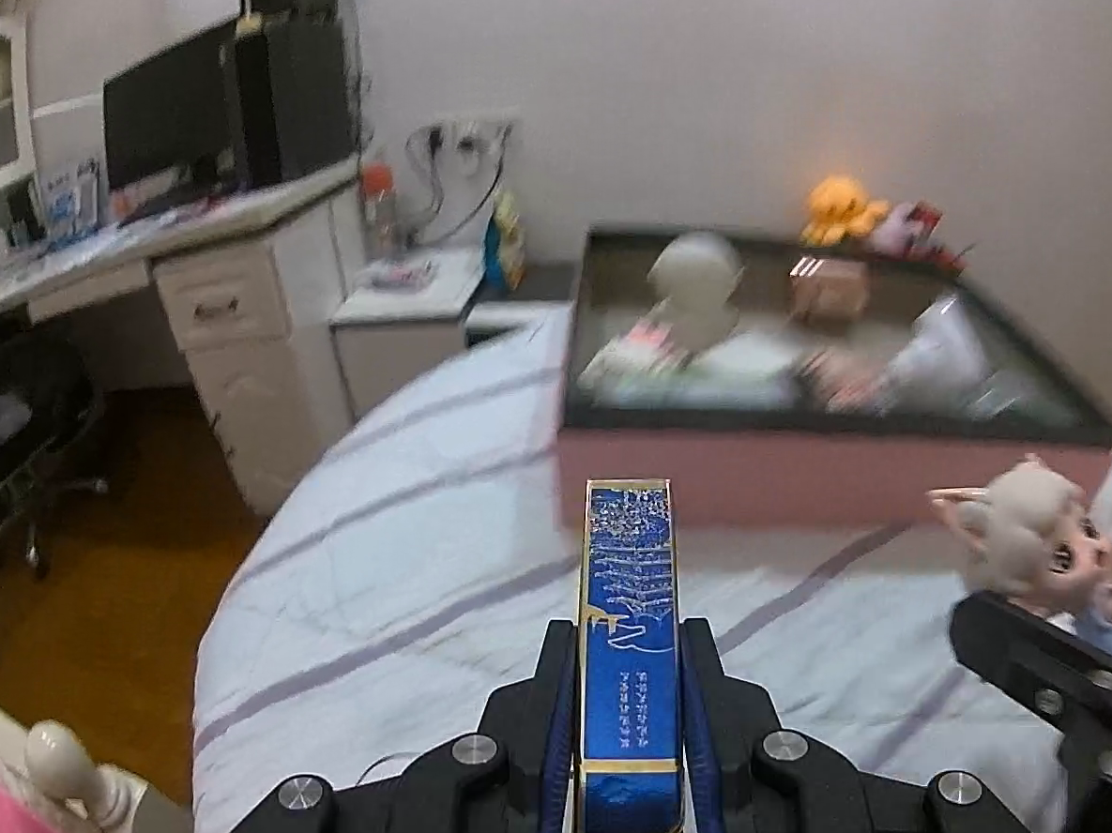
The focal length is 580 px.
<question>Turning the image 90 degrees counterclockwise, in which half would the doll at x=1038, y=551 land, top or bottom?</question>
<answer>top</answer>
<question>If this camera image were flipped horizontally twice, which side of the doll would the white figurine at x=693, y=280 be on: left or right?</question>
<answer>left</answer>
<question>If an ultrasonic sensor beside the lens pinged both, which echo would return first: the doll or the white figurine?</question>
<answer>the doll</answer>
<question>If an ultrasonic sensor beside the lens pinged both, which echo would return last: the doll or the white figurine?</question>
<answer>the white figurine</answer>
